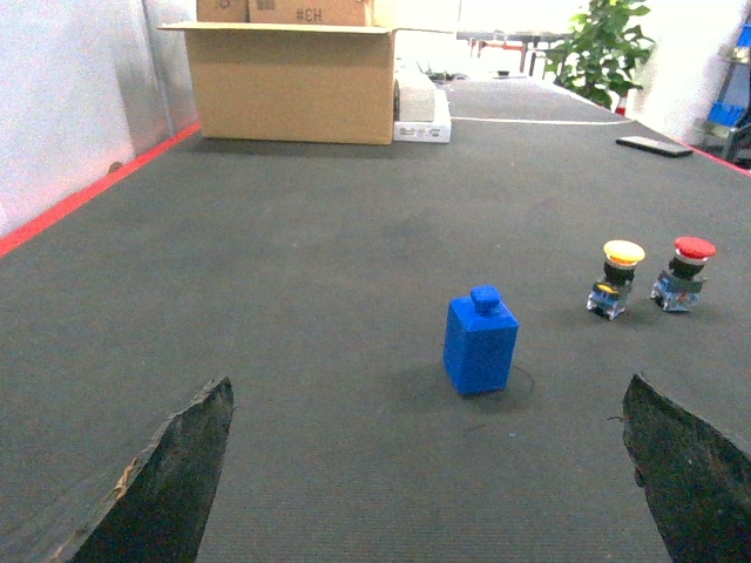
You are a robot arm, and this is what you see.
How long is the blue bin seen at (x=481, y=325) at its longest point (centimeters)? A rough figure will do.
10 cm
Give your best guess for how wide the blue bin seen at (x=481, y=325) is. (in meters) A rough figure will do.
0.06 m
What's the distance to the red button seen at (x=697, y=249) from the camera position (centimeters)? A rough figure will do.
49 cm
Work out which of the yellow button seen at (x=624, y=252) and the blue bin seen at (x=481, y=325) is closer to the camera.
The blue bin
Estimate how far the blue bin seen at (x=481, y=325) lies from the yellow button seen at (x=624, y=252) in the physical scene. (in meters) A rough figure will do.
0.20 m
